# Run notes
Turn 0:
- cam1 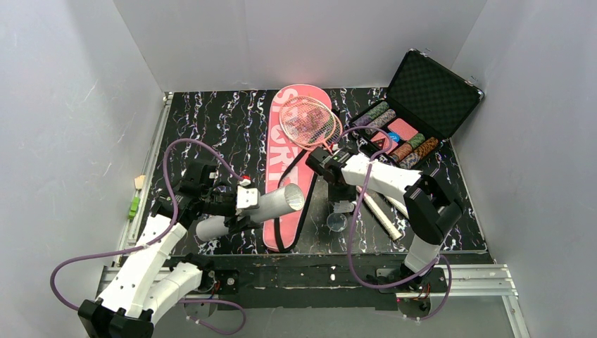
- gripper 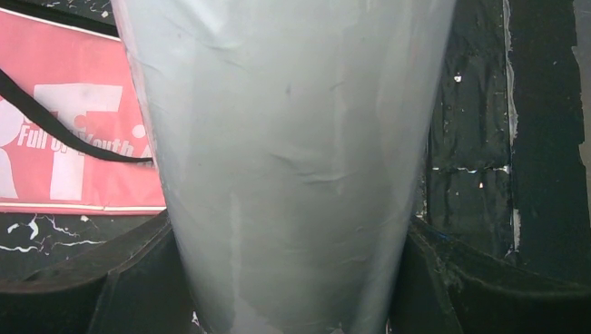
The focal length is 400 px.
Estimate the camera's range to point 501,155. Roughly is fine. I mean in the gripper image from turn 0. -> 31 centimetres
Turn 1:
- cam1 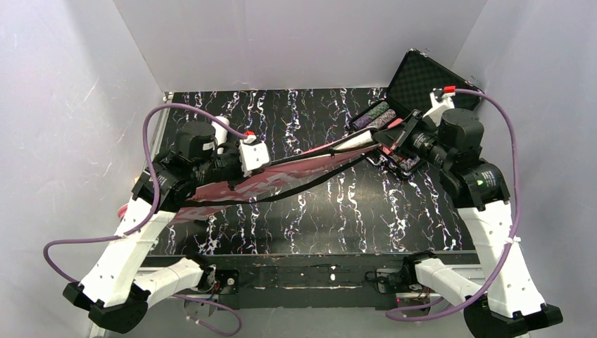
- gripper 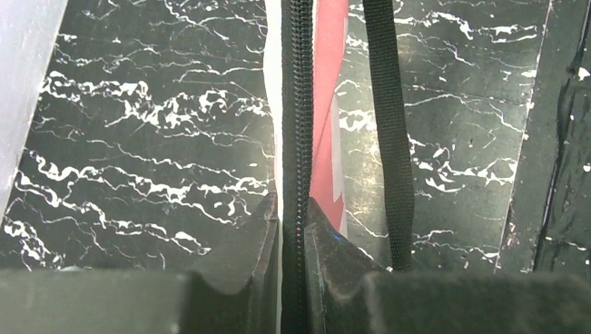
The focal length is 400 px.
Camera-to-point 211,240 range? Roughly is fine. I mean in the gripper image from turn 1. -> 50 centimetres
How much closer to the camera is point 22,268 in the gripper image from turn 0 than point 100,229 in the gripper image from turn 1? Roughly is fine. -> 22 centimetres
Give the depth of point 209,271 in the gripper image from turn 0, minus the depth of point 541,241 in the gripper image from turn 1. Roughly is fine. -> -30 centimetres
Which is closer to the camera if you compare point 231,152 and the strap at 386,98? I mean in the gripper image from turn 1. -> The strap at 386,98
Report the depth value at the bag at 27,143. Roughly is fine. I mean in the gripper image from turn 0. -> 34 centimetres
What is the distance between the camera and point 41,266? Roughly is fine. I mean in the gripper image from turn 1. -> 59 centimetres
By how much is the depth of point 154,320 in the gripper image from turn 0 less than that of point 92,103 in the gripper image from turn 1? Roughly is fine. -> 50 centimetres
